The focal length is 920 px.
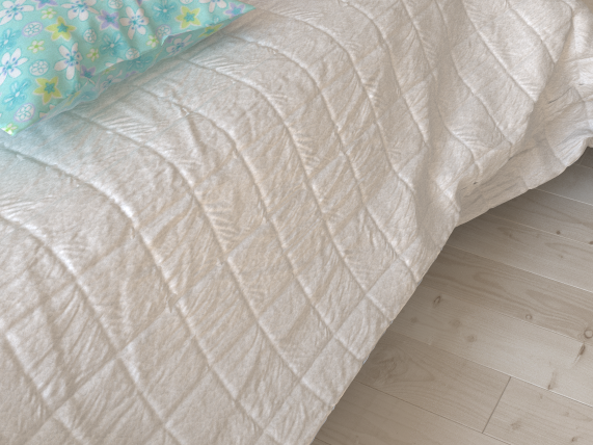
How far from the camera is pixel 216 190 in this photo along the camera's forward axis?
3.25 ft

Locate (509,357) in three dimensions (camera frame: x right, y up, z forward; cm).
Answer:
(32, -20, 139)

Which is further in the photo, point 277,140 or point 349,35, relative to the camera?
point 349,35

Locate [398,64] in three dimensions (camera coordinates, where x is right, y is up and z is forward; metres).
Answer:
(0.14, 0.22, 1.26)

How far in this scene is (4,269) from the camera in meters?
0.84

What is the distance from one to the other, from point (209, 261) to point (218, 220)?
44 mm

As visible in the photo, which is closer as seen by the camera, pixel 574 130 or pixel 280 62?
pixel 280 62

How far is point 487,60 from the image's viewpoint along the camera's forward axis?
141cm

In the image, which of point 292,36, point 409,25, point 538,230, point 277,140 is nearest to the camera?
point 277,140

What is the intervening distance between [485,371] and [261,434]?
0.50 m

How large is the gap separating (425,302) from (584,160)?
51 cm

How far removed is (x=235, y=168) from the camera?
39.9 inches

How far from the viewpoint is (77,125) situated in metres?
1.01

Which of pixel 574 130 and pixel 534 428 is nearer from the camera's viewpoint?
pixel 534 428

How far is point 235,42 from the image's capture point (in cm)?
115

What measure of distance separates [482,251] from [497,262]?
0.12 ft

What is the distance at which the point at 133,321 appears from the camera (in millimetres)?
906

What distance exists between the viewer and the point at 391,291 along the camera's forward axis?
118cm

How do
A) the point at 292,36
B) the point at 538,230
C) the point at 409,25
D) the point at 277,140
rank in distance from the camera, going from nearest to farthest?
the point at 277,140, the point at 292,36, the point at 409,25, the point at 538,230

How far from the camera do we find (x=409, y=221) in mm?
1220

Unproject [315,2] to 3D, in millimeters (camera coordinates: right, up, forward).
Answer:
(24, 299, 1231)

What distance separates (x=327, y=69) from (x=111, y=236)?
38 cm

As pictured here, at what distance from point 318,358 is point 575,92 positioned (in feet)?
2.38
